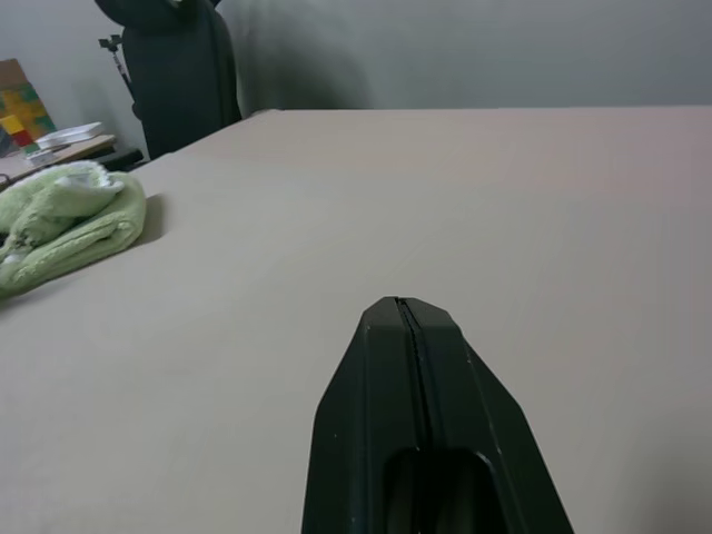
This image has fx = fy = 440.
How far away from the viewer does the surface at (92, 191) sit? A rough figure will do. Spell it out. forty-five centimetres
How far away from the viewer does the surface at (120, 268) sit? A rough figure will do. Spell it out. thirty-nine centimetres
How far away from the viewer does the surface at (382, 59) sit? A rough figure will do. Spell it out. eighty-four centimetres
How far away from the viewer does the surface at (31, 480) sit? A rough figure will do. Spell it out. twenty-one centimetres
